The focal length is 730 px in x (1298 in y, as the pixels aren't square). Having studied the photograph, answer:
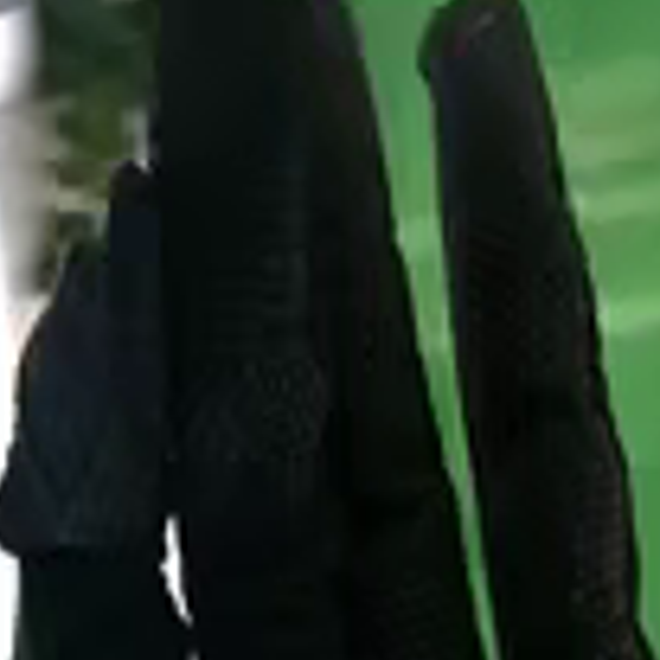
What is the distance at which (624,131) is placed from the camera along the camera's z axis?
1.173 m

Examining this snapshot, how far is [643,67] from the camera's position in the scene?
1.145 metres

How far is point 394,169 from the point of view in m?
1.302

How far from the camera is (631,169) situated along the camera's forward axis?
1.181m

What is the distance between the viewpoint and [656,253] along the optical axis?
1192mm

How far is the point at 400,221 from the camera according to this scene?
1.315 meters

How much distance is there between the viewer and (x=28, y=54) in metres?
2.729
